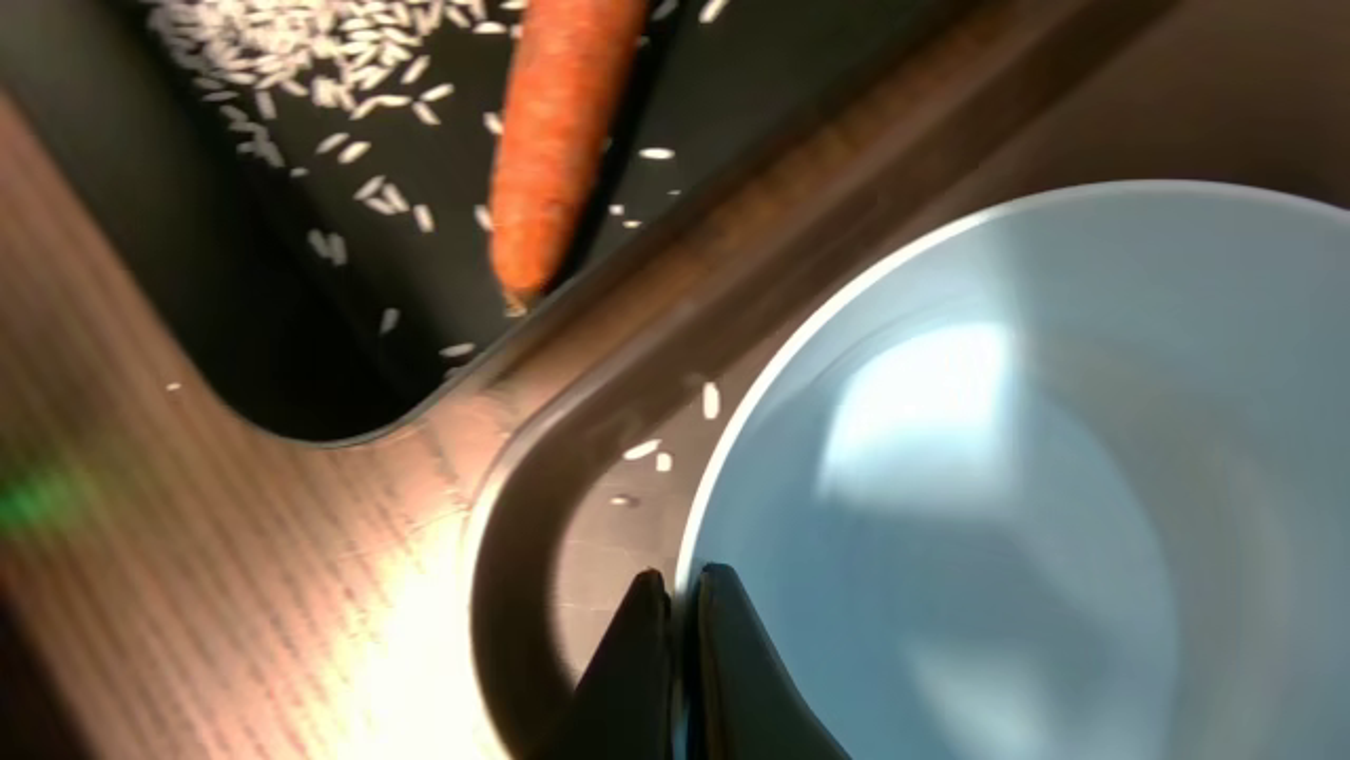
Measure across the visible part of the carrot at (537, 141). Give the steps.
Actual size ≈ 1.9 cm
Edges: (502, 130), (598, 161)
Size in the image = sqrt((598 - 502)^2 + (161 - 130)^2) = 101 px
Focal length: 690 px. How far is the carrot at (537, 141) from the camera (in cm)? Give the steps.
Distance from the camera = focal length * actual size / size in the image = 690 * 1.9 / 101 = 13.0 cm
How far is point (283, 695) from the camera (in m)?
0.149
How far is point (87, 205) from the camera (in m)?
0.109
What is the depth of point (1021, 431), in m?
0.124
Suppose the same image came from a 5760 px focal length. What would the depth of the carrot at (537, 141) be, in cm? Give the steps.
Distance from the camera = focal length * actual size / size in the image = 5760 * 1.9 / 101 = 108.4 cm
